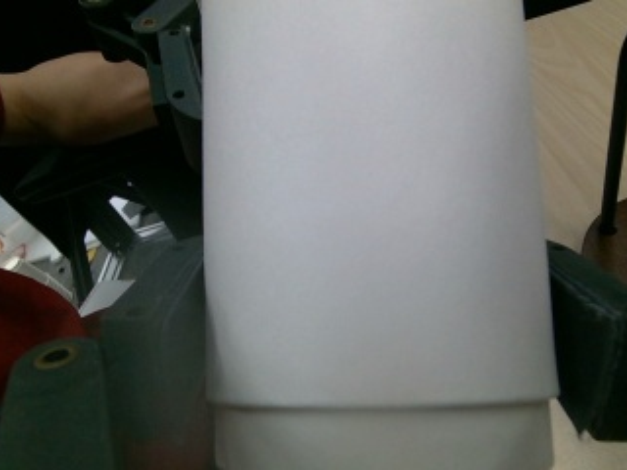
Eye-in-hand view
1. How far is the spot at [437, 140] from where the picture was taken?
From where the picture was taken, the spot at [437, 140] is about 6.3 cm away.
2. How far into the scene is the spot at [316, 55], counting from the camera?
From where the picture was taken, the spot at [316, 55] is about 6.6 cm away.
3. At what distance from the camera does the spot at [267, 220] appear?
The camera depth at the spot at [267, 220] is 6.5 cm.
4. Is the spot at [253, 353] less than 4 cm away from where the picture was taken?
no
